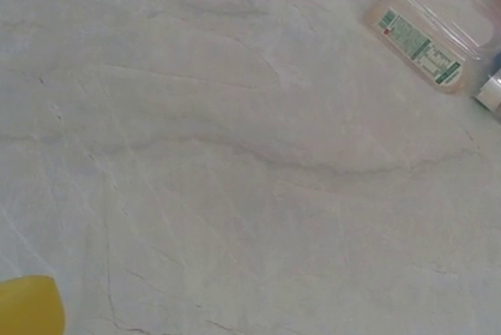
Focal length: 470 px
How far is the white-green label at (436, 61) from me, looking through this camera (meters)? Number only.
0.358
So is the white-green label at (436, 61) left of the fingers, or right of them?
right
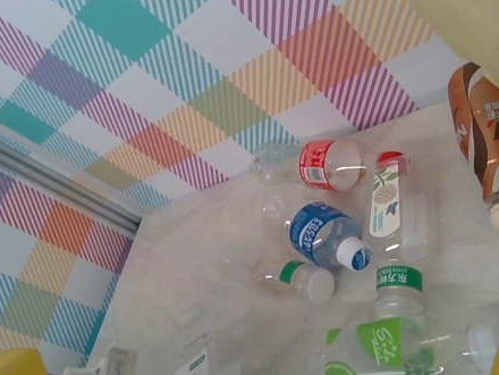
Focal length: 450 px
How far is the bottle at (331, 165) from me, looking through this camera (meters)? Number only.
0.517
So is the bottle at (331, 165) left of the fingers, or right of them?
right
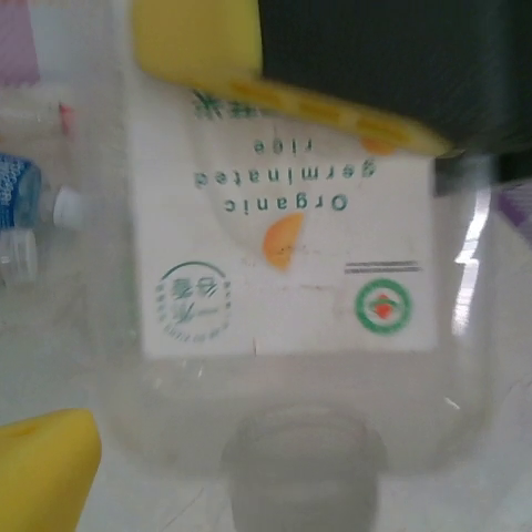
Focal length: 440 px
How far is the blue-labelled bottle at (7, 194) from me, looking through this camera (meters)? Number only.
0.307
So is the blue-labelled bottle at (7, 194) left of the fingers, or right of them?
left
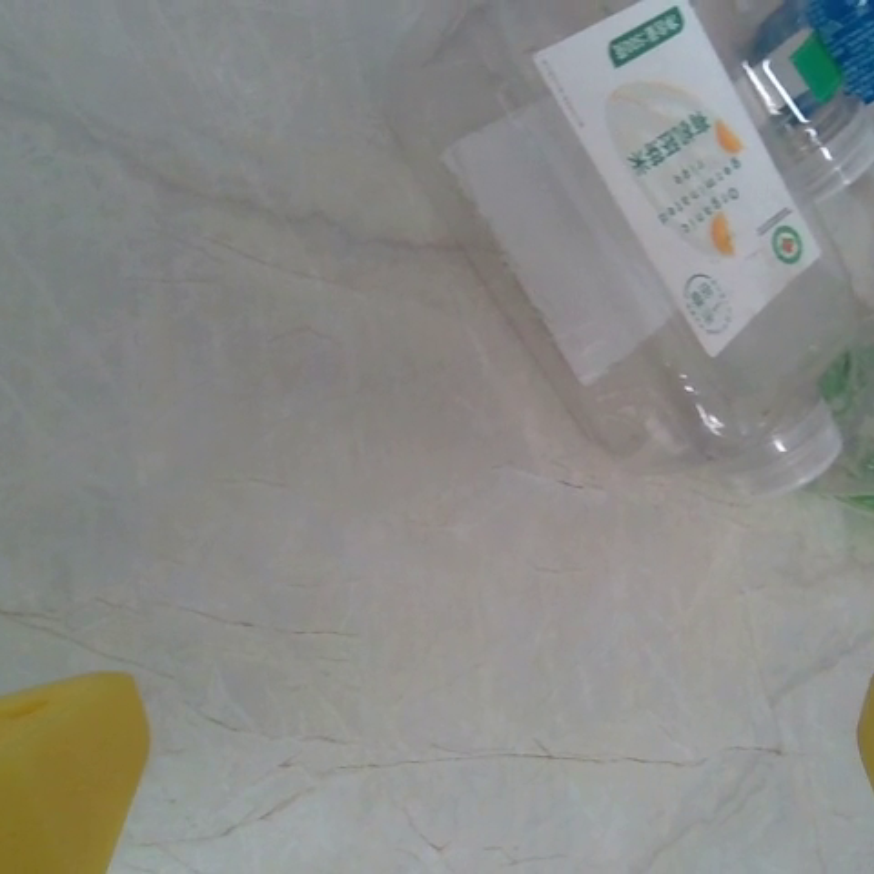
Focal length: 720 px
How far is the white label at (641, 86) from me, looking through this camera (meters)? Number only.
0.184
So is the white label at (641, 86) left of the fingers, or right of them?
right
